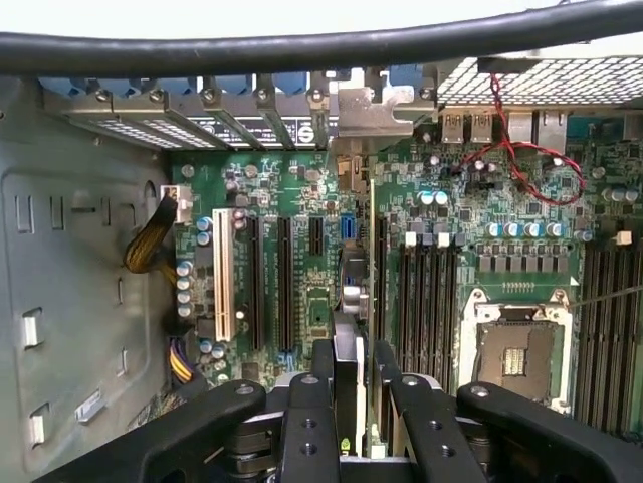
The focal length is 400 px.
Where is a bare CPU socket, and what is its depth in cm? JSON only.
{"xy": [517, 354], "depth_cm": 27.0}
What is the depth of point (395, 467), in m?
0.079
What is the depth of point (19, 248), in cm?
14.1
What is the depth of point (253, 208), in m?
0.264
